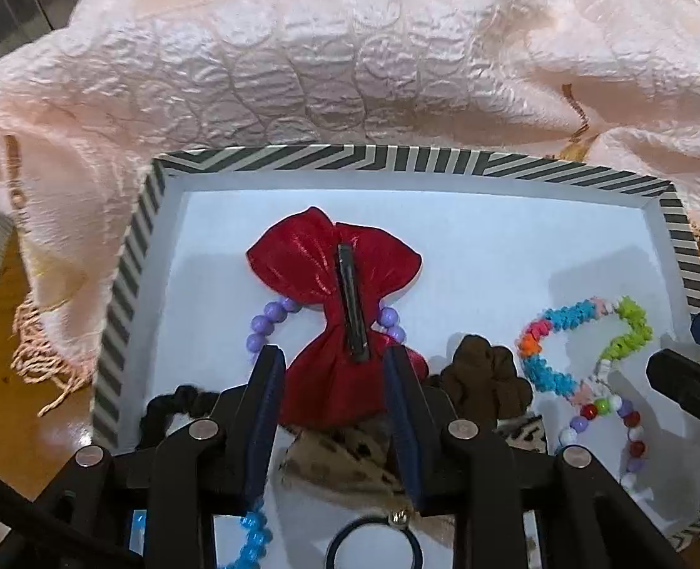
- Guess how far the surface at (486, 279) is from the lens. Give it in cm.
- Looks like 19.7 centimetres.
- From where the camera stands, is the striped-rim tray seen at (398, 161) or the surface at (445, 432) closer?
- Going with the surface at (445, 432).
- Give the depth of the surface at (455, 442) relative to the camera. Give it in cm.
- Roughly 7.5 centimetres.
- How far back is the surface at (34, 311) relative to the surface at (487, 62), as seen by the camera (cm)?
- About 2.6 centimetres further away.
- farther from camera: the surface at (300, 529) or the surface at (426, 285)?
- The surface at (426, 285) lies farther out.
